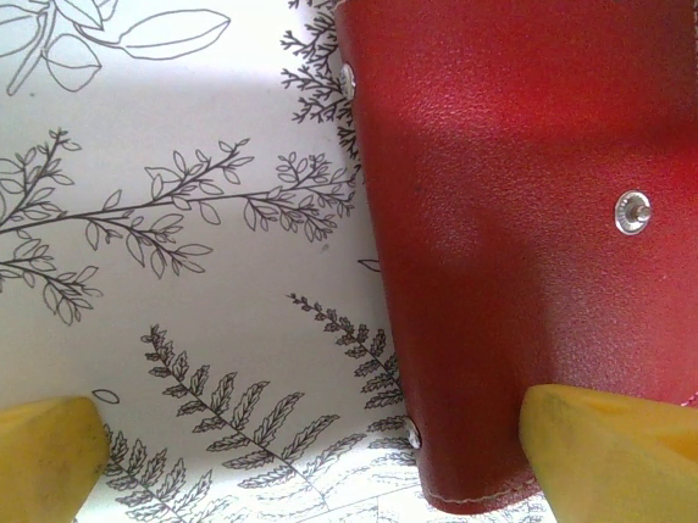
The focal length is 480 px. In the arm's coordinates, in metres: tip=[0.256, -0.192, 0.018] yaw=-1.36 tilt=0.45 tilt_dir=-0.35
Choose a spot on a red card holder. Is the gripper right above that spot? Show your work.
Red card holder: pixel (525, 90)
Where the gripper would land: (311, 390)
Gap right in the image ≈ 0.035 m
Gap up in the image ≈ 0.059 m
Image right, in the arm's axes = (cos(yaw), sin(yaw)) = (cos(-1.36), sin(-1.36)) = (0.209, -0.978)
Image up, in the arm's axes = (-sin(yaw), cos(yaw)) = (0.978, 0.209)
Move = gap right × image right + gap up × image up = 0.035 × (0.209, -0.978) + 0.059 × (0.978, 0.209) = (0.065, -0.022) m
New position = tip + move = (0.256, -0.192) + (0.065, -0.022) = (0.321, -0.214) m
Length of the move = √(0.065² + (-0.022)²) = 0.069 m
Lined up (within 0.02 m)? 0.069 ≥ 0.02, so no
